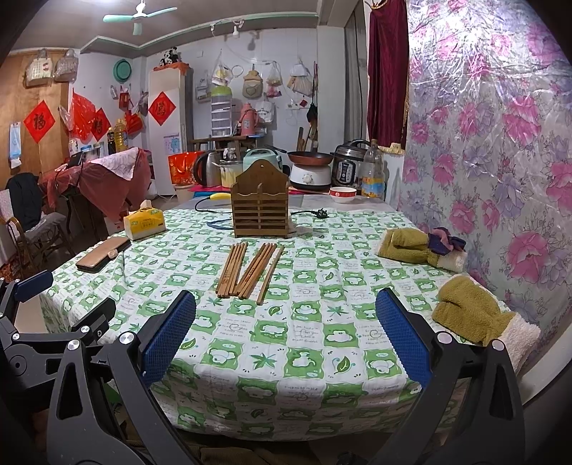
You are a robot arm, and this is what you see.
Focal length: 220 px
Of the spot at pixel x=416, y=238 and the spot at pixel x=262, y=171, the spot at pixel x=416, y=238 is lower.
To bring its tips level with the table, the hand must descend 137 millimeters.
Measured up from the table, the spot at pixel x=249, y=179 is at 140 millimeters.
